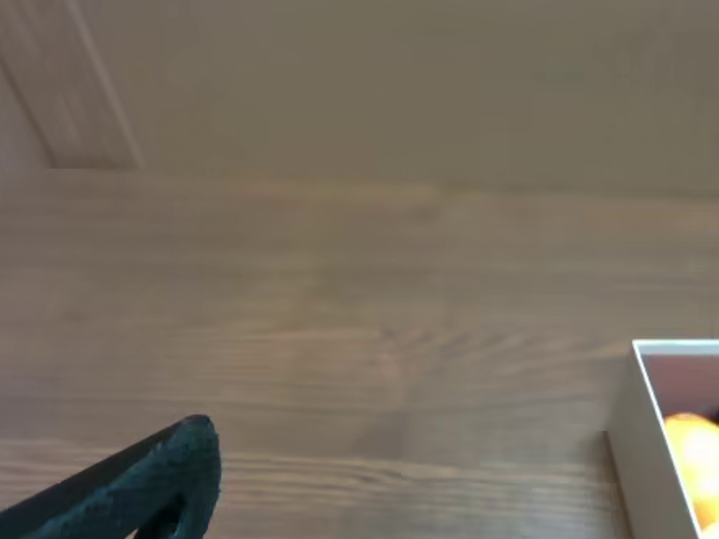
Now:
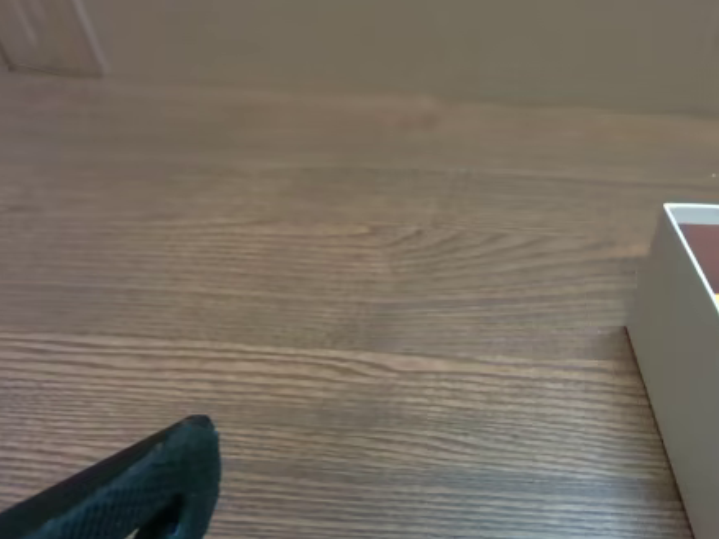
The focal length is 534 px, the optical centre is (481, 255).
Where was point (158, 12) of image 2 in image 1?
[186, 115]
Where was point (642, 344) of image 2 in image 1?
[620, 452]
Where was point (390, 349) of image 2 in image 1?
[404, 457]
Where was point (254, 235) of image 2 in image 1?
[281, 340]
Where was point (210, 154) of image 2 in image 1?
[236, 254]
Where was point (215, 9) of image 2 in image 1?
[237, 112]
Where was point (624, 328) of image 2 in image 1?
[605, 433]
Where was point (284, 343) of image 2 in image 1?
[312, 453]
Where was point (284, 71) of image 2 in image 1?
[299, 163]
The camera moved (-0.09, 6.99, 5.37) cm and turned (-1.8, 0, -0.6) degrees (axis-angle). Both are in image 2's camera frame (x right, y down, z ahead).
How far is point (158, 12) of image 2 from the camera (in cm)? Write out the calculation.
Match in image 1: (186, 115)
Lens distortion: small
With the camera's turn undone = (186, 115) rotated by (1.8, 0, 0.6) degrees = (185, 94)
Disparity in y = 94 - 12 = 82 px
Pixels from centre = 94 - 255 = -161 px
Depth = (focal length · move down - pixels from centre · move ahead) / disparity = (534 · 6.99 - (-161) · 5.37) / 82 = (3732.66 - (-864.57)) / 82 = 4597.23 / 82 = 56.1 cm
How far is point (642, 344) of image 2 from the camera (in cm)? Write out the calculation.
Match in image 1: (620, 452)
Lens distortion: small
With the camera's turn undone = (620, 452) rotated by (1.8, 0, 0.6) degrees = (617, 435)
Disparity in y = 435 - 344 = 91 px
Pixels from centre = 435 - 255 = 180 px
Depth = (focal length · move down - pixels from centre · move ahead) / disparity = (534 · 6.99 - 180 · 5.37) / 91 = (3732.66 - 966.6) / 91 = 2766.06 / 91 = 30.4 cm
